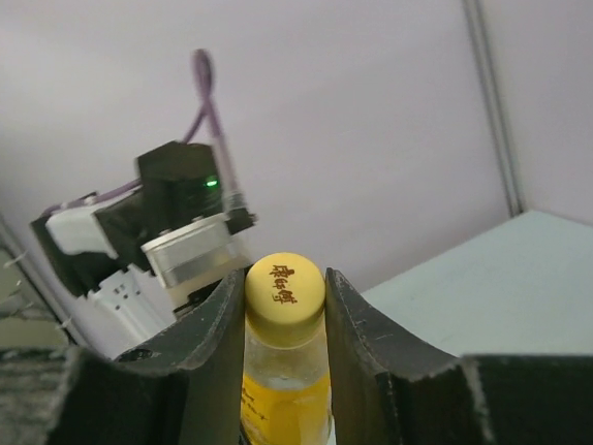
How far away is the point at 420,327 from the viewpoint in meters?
0.724

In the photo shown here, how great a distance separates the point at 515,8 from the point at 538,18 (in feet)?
0.188

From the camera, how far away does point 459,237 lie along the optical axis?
97.5 cm

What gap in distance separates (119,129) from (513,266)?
79.0cm

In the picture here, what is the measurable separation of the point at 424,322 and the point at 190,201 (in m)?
0.570

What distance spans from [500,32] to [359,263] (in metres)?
0.555

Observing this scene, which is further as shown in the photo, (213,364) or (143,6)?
(143,6)

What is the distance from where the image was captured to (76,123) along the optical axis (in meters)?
0.733

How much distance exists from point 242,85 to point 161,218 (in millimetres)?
557

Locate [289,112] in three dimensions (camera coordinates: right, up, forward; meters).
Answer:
(-0.013, 0.222, 0.816)

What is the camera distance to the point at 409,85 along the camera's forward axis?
0.854 metres

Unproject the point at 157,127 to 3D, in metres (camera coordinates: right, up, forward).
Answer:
(-0.264, 0.180, 0.765)

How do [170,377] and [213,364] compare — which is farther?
[213,364]

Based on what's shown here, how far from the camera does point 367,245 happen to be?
92.8cm

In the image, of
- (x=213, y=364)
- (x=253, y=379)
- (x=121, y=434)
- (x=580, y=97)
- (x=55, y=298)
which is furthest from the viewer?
(x=55, y=298)

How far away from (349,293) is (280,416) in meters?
0.075

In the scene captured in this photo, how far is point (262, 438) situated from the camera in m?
0.172

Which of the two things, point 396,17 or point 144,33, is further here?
point 396,17

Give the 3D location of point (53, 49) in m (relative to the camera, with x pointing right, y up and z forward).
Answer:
(-0.423, 0.302, 0.695)

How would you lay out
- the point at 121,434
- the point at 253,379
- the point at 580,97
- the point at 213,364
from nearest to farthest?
1. the point at 121,434
2. the point at 213,364
3. the point at 253,379
4. the point at 580,97

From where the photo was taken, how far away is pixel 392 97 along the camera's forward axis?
0.853 meters

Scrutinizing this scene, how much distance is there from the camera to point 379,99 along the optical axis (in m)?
0.849

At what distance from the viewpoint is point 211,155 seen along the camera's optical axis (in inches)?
11.87
